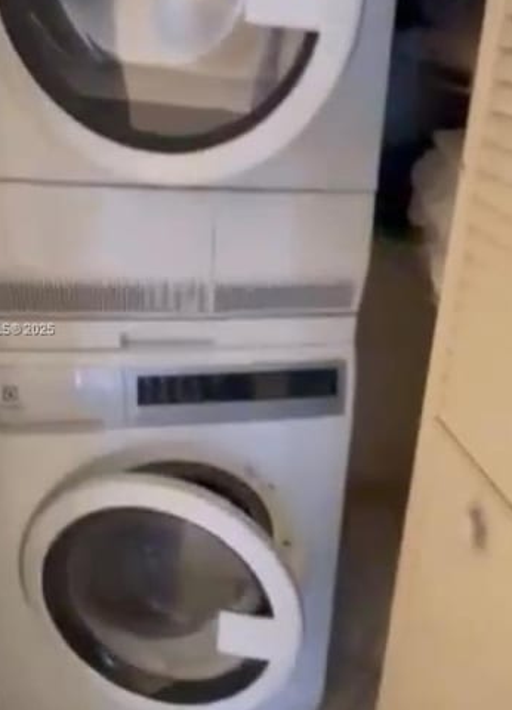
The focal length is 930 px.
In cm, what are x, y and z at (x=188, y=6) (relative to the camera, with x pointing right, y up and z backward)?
(-8, 39, -104)

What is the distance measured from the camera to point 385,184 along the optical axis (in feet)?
4.46

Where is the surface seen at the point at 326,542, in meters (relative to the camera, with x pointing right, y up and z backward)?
(0.10, -0.27, -1.34)

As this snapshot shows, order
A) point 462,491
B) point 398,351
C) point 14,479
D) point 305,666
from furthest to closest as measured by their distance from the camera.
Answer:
point 398,351, point 305,666, point 14,479, point 462,491

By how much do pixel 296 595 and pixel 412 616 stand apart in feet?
0.85

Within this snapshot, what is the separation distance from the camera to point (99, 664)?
54.1 inches

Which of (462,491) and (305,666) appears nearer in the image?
(462,491)

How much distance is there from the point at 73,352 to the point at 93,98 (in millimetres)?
313

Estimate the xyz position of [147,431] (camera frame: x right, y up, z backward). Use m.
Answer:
(-0.14, -0.10, -1.22)

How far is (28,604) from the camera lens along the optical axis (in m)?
1.32

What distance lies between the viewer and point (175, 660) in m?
1.40

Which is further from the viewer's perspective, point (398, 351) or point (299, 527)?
point (398, 351)

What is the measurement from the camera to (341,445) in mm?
1272

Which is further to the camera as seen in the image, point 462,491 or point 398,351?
point 398,351

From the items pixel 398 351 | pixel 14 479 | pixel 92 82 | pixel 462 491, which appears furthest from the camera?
pixel 398 351

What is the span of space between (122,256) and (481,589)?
564mm

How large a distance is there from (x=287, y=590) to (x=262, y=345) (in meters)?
0.33

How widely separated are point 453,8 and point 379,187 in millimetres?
274

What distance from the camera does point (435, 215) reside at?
1191mm

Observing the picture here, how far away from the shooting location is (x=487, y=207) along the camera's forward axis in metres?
0.81

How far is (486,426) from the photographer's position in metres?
0.82

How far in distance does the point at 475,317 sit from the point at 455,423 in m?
0.11

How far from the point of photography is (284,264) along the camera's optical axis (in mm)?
1152
